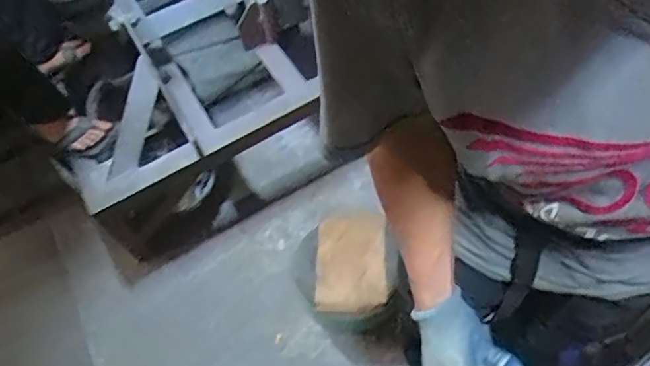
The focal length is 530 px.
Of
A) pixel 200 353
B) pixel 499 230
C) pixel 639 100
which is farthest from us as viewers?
pixel 200 353

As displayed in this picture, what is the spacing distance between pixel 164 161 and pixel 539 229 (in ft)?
2.738

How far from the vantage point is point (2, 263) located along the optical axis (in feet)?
4.733

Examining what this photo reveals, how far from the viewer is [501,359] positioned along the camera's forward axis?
0.606 m

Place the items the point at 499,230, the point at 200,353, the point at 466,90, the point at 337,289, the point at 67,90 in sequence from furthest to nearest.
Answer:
the point at 67,90
the point at 200,353
the point at 337,289
the point at 499,230
the point at 466,90

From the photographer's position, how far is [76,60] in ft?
4.234

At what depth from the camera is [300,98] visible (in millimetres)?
1264

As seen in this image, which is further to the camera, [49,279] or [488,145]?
[49,279]

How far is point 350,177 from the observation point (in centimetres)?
140.9

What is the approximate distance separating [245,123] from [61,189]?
563 mm

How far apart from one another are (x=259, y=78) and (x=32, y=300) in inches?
32.77

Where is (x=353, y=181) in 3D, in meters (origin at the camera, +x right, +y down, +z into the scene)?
(0.077, -0.004, 1.414)

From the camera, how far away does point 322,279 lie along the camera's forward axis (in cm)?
112.5

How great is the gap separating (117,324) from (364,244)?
2.066 feet

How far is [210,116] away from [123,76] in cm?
24.4

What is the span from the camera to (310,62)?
1.411 metres

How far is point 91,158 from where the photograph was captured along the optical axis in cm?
116.2

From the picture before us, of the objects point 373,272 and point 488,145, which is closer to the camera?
point 488,145

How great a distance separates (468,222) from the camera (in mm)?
594

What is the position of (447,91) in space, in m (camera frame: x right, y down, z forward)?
(0.072, -0.054, 0.311)

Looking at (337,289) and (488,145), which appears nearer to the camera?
(488,145)

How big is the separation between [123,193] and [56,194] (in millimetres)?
356

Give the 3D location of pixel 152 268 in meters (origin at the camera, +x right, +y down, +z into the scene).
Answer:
(-0.442, 0.219, 1.344)
